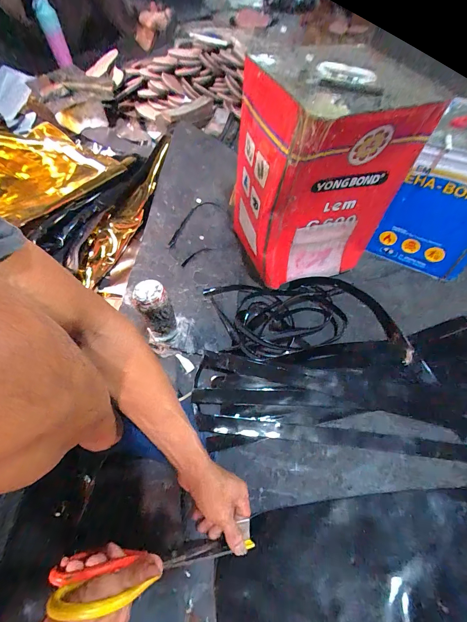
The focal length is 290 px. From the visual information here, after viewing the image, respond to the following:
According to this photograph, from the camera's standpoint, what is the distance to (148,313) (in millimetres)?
459

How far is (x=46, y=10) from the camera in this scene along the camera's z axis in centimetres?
151.8

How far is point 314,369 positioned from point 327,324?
4.22 inches

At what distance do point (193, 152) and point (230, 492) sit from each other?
0.802 meters

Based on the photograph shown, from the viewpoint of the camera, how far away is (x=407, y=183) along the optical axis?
54.6cm

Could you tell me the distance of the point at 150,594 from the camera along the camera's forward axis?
397 millimetres

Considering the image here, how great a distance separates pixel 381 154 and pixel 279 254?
0.228 meters

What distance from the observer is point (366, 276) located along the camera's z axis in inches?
25.94

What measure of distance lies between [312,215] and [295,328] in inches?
8.51

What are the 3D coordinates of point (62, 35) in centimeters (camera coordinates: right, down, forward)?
(-91.8, -148.4, 156.4)

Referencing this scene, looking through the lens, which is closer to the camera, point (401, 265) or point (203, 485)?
point (203, 485)

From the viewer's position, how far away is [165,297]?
0.457 meters

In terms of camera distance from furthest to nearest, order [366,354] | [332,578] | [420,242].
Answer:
[420,242] > [366,354] > [332,578]

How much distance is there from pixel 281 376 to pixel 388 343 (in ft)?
0.701

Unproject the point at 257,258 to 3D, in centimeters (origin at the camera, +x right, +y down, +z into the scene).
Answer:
(4.8, -10.5, 58.4)

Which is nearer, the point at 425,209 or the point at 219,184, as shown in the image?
the point at 425,209

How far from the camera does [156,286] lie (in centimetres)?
45.0

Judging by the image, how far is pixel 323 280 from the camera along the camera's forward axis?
631 mm

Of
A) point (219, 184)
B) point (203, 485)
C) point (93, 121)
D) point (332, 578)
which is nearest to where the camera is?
point (203, 485)

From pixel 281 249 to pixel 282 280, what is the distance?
7.8cm

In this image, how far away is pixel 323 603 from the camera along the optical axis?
39.8cm

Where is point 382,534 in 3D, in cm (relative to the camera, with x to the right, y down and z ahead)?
(22.0, 32.9, 42.8)

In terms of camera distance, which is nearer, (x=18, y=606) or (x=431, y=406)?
(x=18, y=606)
